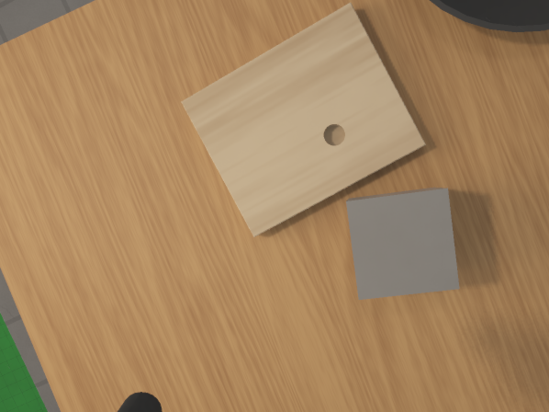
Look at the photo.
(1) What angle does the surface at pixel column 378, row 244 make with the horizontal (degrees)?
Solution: 0
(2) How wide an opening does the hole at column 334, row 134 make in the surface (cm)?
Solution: 1
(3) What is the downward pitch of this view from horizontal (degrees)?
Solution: 80
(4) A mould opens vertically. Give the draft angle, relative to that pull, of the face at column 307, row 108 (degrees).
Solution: 90
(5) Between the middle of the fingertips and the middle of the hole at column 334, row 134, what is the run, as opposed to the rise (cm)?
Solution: 8
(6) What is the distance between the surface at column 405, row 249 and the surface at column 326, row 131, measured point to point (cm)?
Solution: 8
